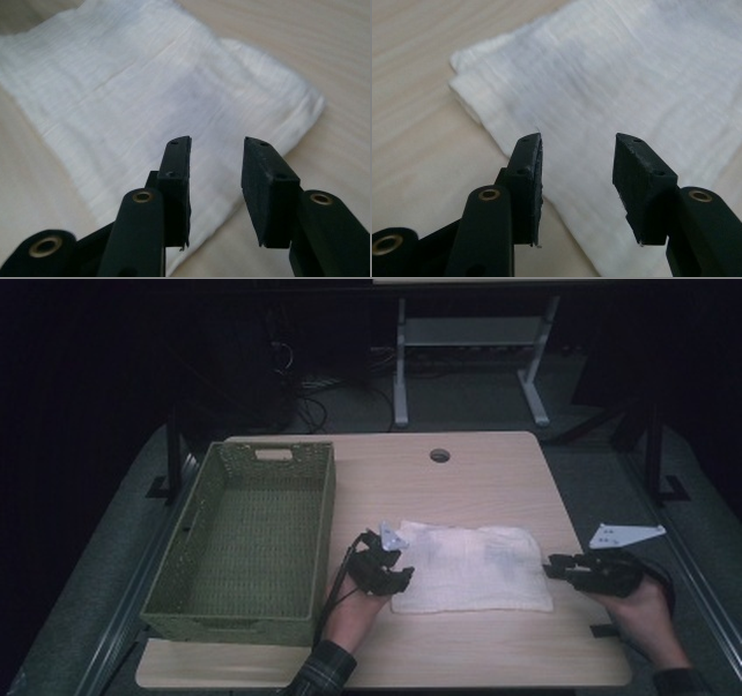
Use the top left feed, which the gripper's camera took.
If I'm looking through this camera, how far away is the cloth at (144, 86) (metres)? The z-distance from the camera to the cloth at (144, 86) is 0.213 metres.
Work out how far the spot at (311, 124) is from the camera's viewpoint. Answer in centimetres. The spot at (311, 124) sits 17.8 centimetres from the camera.
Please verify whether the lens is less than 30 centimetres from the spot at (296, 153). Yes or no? yes
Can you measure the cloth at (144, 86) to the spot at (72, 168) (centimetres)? From the cloth at (144, 86) to the spot at (72, 168) it is 8.6 centimetres.
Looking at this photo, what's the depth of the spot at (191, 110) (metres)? The camera is separated from the spot at (191, 110) by 0.195 metres.
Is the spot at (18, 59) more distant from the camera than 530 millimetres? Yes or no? no
